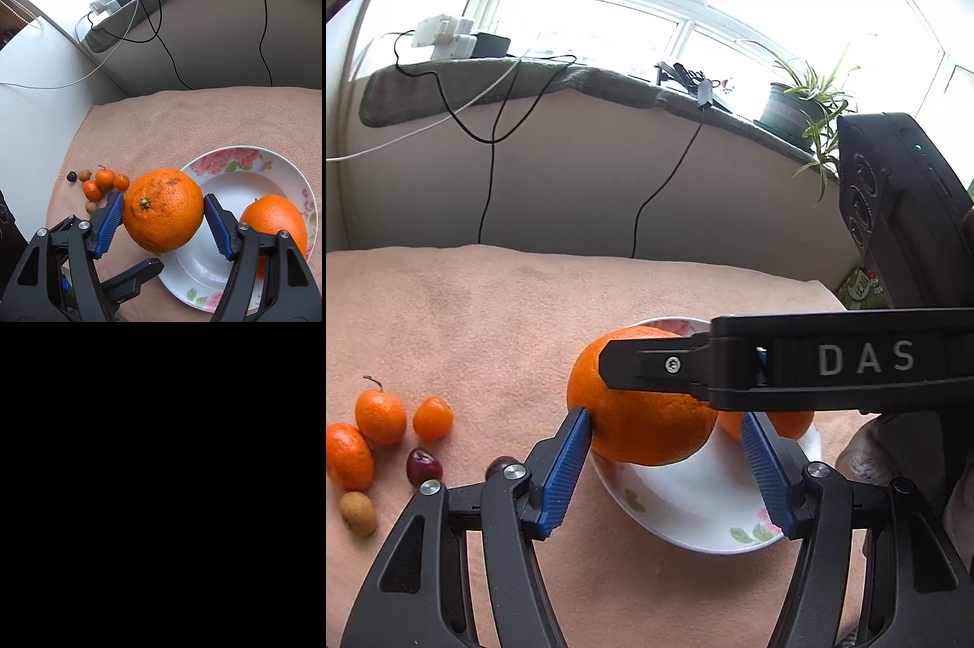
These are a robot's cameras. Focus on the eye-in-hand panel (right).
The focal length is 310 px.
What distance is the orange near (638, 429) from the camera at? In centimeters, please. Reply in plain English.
The depth of the orange near (638, 429) is 11.2 cm.
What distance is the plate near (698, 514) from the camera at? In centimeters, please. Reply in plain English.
The depth of the plate near (698, 514) is 15.3 cm.
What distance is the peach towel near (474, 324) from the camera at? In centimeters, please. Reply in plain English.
The depth of the peach towel near (474, 324) is 21.3 cm.
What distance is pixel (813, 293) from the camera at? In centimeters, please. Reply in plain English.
The depth of pixel (813, 293) is 45.3 cm.
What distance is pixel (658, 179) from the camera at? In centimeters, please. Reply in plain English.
The depth of pixel (658, 179) is 41.6 cm.
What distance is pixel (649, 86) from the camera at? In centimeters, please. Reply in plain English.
The depth of pixel (649, 86) is 31.8 cm.
